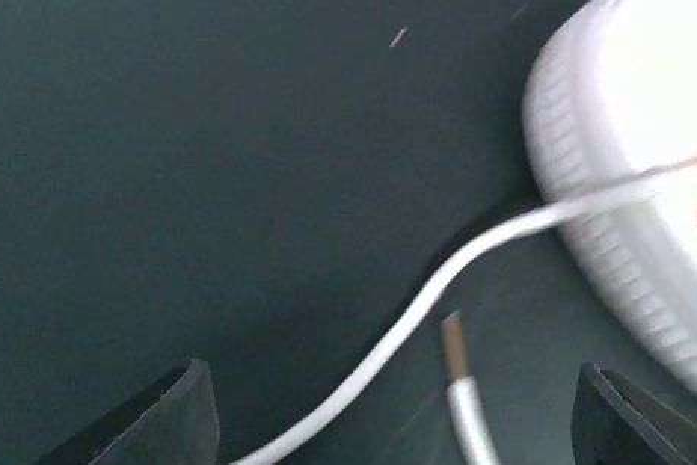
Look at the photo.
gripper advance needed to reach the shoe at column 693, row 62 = 3.3 in
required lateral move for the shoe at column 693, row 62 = right
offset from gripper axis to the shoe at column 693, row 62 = right 3.1 in, up 1.4 in
